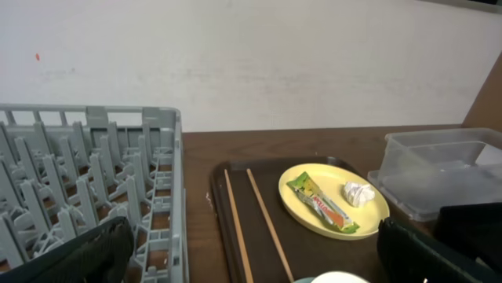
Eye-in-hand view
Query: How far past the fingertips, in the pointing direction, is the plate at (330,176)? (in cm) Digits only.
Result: 35.6
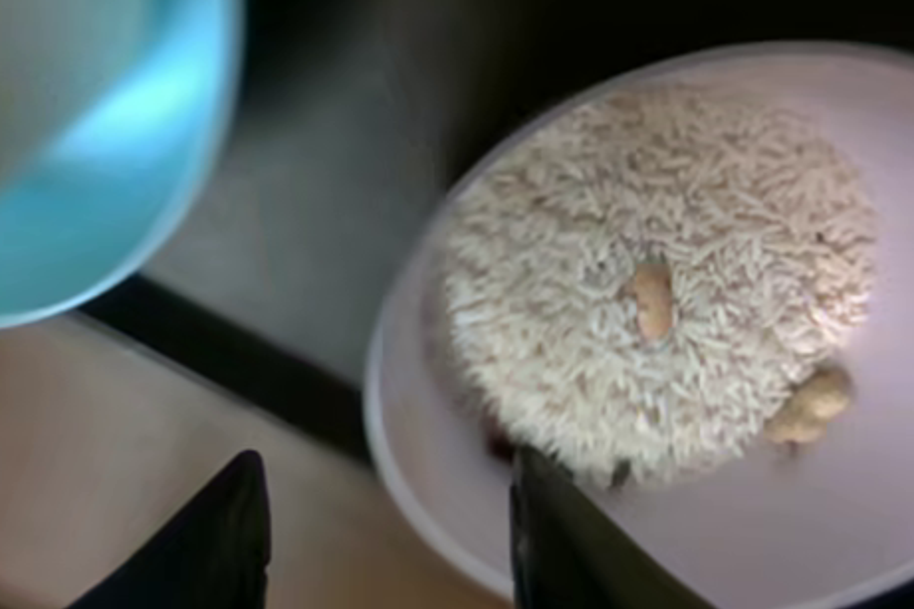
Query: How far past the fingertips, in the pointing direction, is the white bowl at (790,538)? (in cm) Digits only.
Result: 3.1
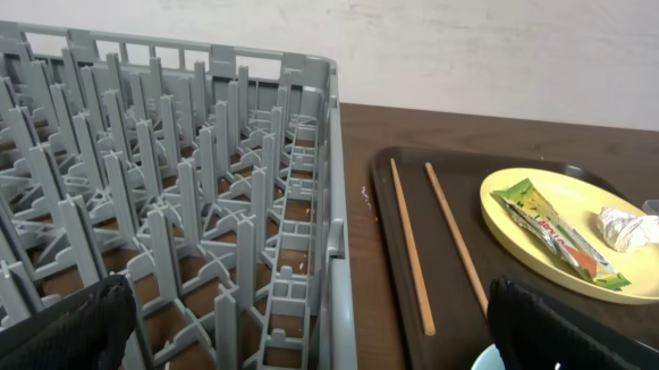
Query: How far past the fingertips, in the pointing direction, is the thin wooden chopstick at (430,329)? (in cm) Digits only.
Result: 11.7
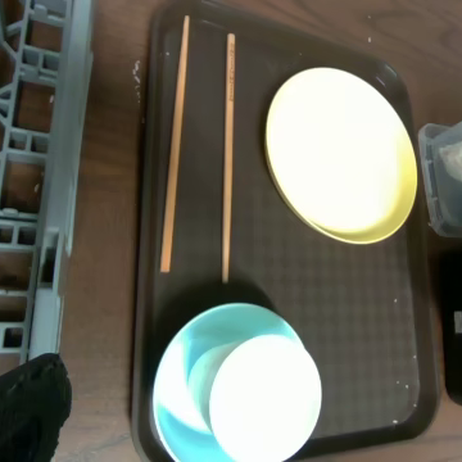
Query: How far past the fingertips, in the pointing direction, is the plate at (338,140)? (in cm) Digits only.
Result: 36.6
